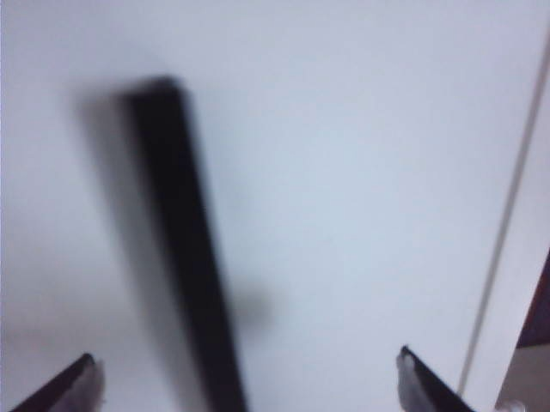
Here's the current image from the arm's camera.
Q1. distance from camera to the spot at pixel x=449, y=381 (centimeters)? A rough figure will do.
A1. Around 17 centimeters.

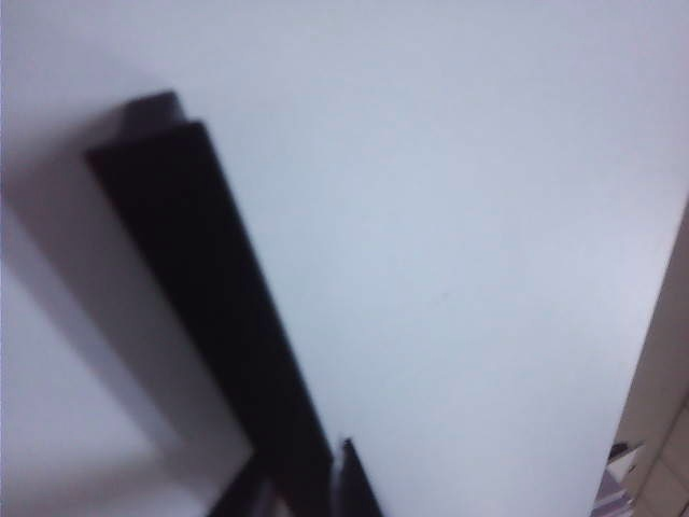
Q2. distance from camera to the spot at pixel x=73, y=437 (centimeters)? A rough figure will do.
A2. Around 9 centimeters.

